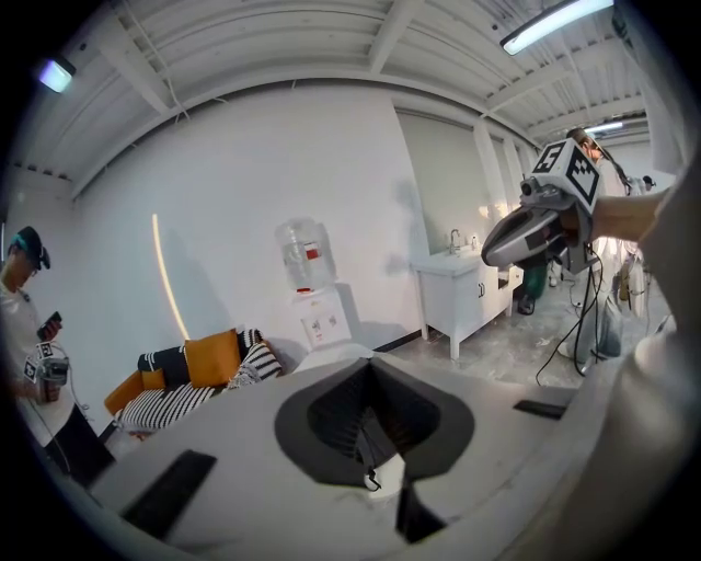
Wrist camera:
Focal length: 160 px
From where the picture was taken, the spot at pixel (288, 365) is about 50.0in away.
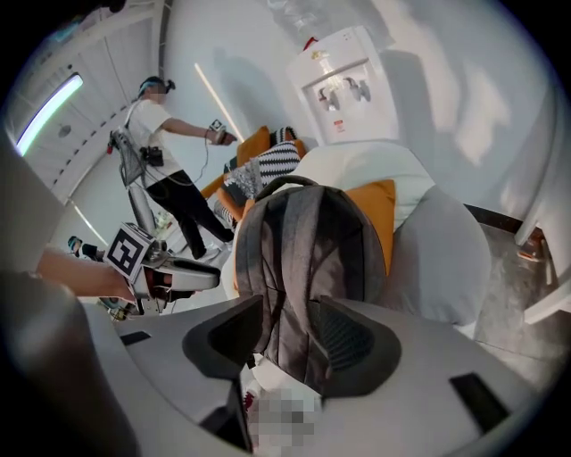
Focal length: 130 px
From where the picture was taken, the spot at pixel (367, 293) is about 6.7in away.
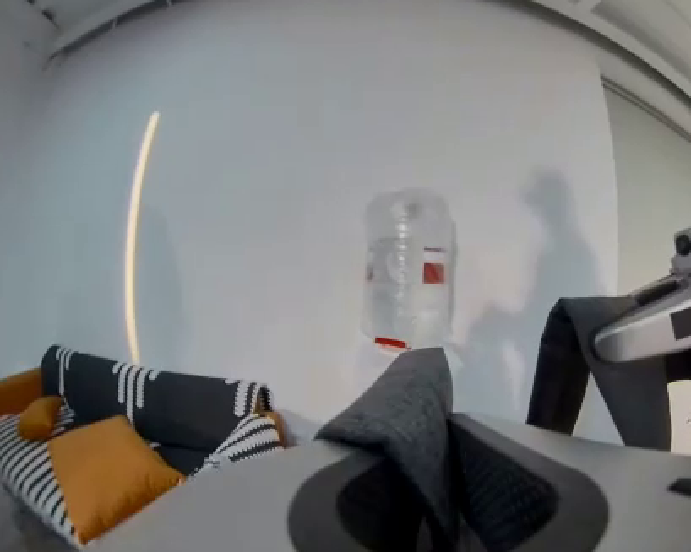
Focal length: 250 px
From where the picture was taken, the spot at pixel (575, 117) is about 33.2in away.
